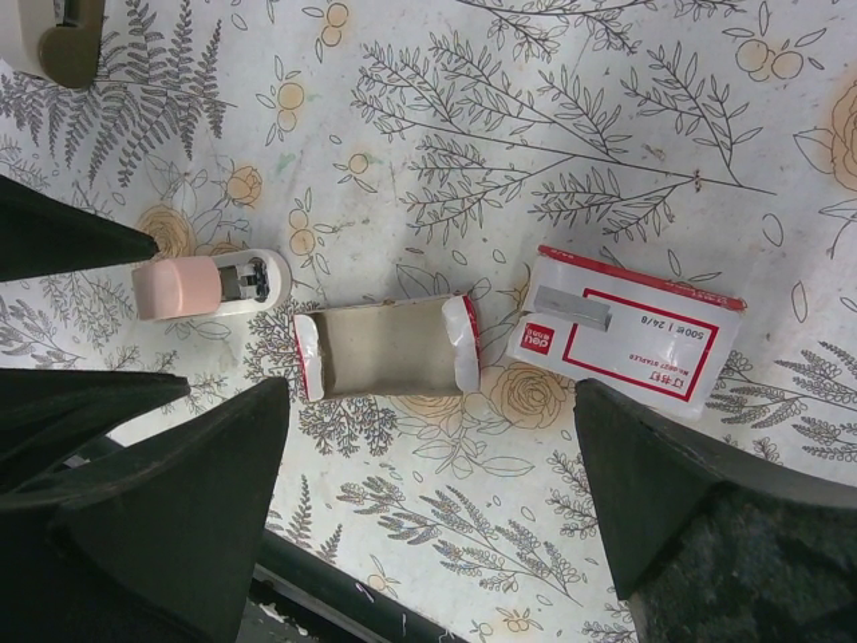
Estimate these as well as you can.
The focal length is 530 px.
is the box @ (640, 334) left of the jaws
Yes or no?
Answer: No.
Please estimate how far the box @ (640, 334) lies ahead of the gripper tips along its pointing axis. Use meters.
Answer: 0.026
